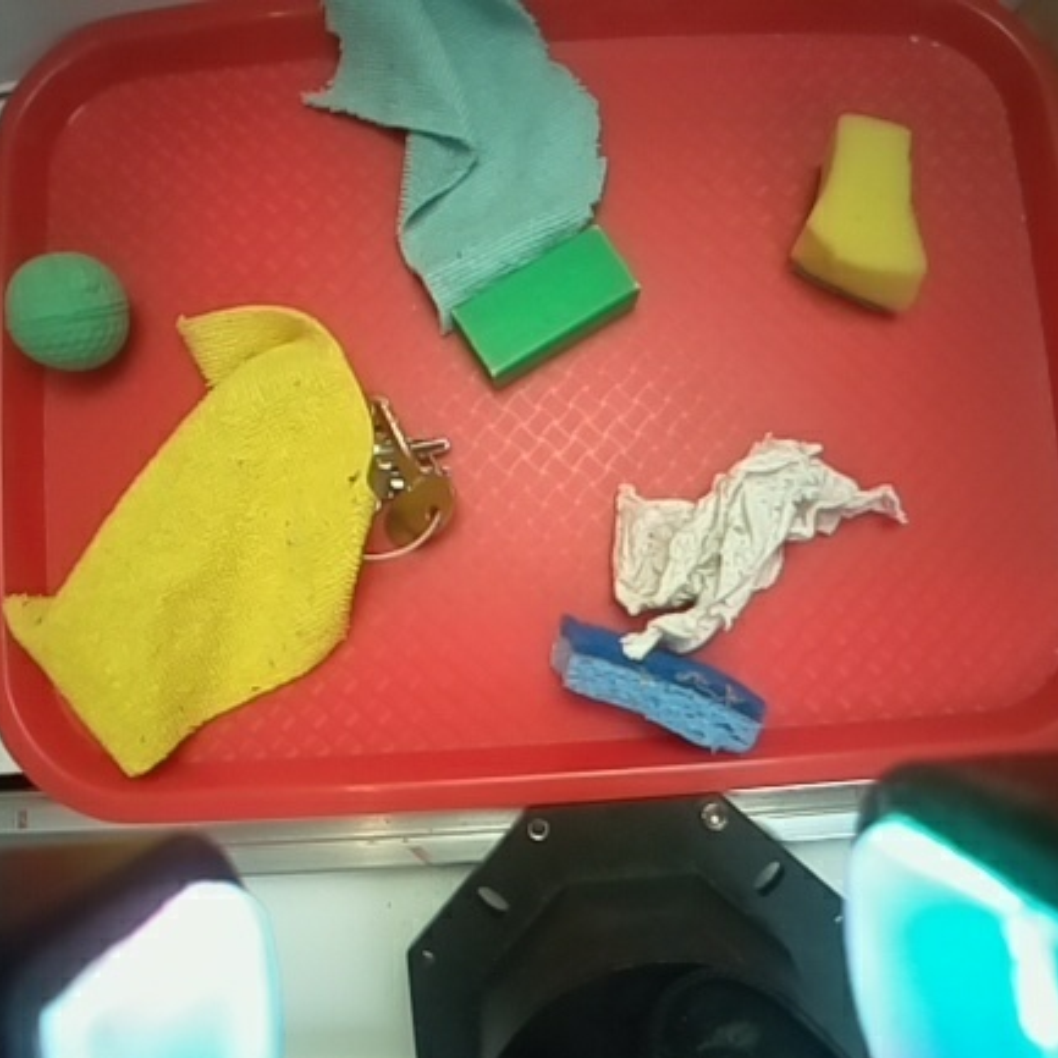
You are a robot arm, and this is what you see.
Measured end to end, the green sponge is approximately 2.6 inches.
